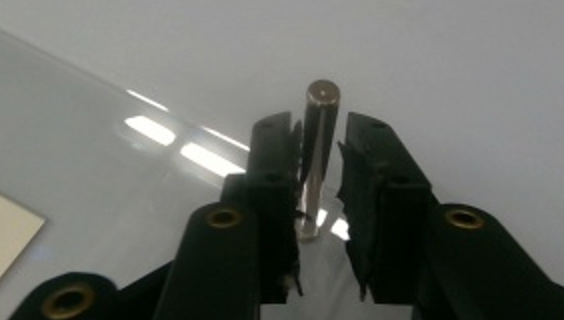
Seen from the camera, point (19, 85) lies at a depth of 17.0 centimetres.
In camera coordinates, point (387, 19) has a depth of 18.4 centimetres.
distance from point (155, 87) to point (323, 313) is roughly 10.3 centimetres
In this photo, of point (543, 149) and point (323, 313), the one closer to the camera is point (323, 313).
